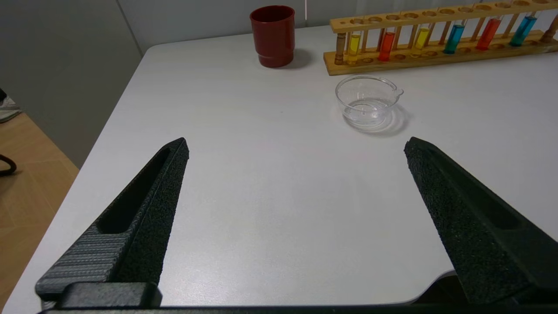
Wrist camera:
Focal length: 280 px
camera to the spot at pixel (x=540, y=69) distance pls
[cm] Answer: ~45.9cm
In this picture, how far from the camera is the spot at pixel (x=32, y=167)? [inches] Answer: ~63.8in
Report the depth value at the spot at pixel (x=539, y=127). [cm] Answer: ~37.2cm
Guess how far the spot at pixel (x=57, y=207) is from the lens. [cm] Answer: ~140.1cm
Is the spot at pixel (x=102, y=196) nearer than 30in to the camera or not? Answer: Yes
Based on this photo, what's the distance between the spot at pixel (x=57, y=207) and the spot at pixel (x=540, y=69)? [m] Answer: ~1.846m
